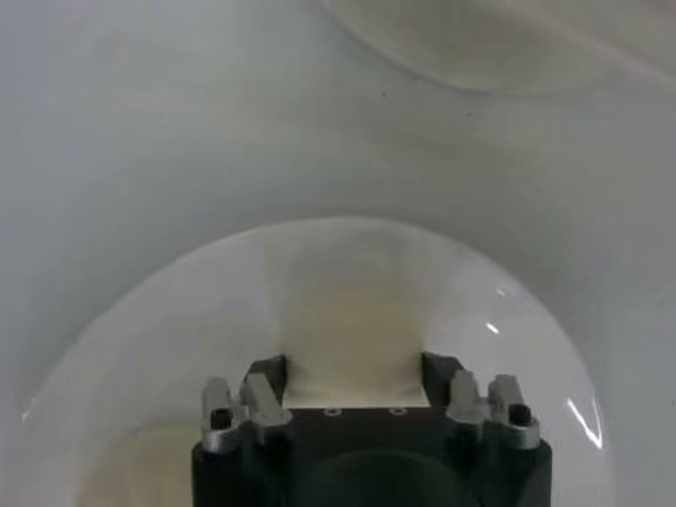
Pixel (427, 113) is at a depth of 25.4 centimeters.
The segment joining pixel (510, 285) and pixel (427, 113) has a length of 10.4 centimeters.
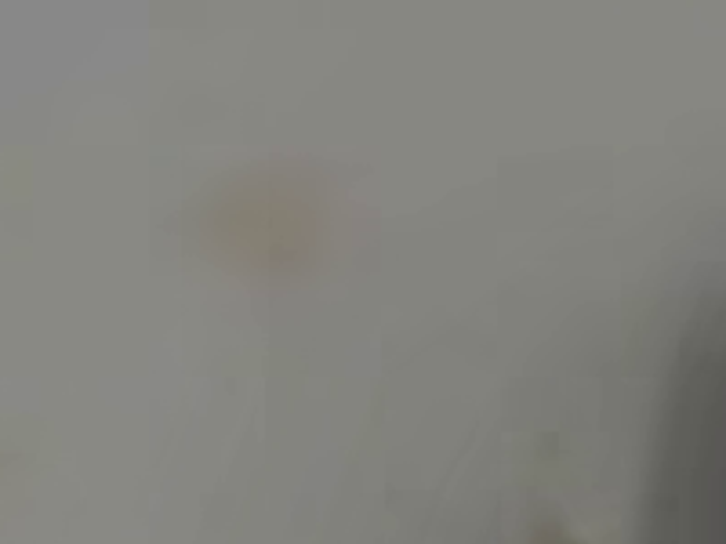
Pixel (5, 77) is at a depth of 68.1 centimeters.
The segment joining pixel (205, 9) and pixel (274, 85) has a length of 5.9 centimeters.
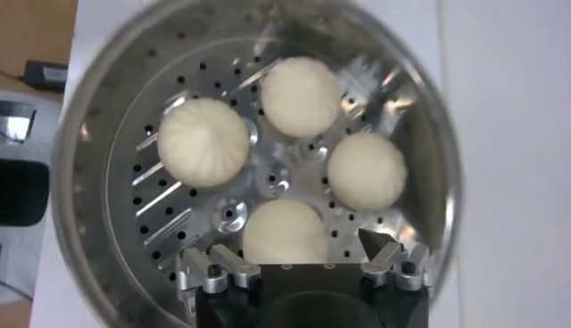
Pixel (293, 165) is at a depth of 28.3 centimeters.
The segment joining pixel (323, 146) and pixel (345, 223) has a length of 7.8 centimeters.
